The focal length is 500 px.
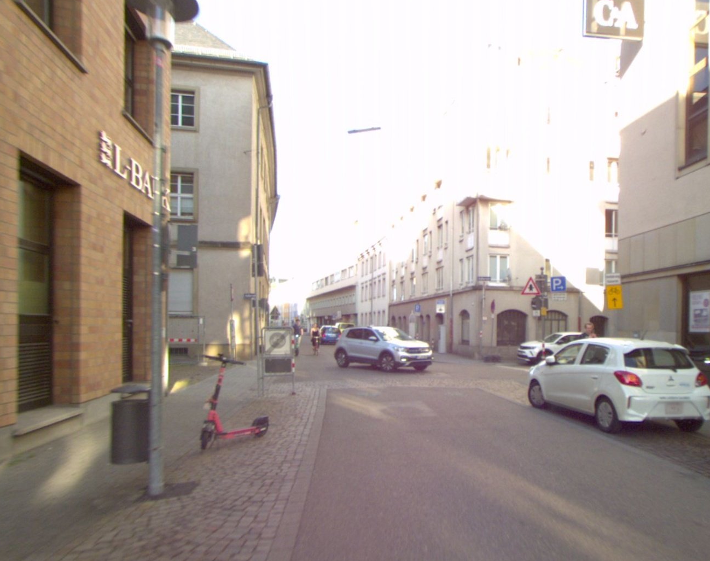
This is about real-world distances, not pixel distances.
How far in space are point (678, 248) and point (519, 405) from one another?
4.91m

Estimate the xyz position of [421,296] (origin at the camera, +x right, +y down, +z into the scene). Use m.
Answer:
(4.95, 1.21, 34.93)

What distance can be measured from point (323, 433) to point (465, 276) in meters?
19.5

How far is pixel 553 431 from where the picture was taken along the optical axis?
25.6 feet

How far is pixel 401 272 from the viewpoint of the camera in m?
40.7

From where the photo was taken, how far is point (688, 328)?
1008 cm

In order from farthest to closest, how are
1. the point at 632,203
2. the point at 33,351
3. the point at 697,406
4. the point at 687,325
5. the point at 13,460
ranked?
the point at 632,203 → the point at 687,325 → the point at 33,351 → the point at 697,406 → the point at 13,460

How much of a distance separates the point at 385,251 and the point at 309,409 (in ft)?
128

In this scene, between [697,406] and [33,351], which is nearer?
[697,406]

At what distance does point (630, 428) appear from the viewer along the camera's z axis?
6.53 m

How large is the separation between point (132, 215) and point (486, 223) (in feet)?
59.7

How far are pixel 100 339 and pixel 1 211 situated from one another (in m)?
2.89

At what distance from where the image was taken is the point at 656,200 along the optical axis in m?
11.2

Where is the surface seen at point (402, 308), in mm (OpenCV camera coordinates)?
(4245, 2426, 40863)

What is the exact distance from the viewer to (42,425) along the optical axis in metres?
6.98

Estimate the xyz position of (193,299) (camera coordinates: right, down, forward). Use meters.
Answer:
(-6.95, 0.97, 23.20)

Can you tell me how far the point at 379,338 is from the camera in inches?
672

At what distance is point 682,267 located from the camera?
33.1 ft

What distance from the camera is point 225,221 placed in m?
23.4

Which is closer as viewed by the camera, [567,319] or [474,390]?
[474,390]

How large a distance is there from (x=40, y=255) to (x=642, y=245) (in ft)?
39.8

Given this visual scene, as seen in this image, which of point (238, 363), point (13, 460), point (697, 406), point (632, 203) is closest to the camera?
point (13, 460)

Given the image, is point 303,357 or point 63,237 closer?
point 63,237
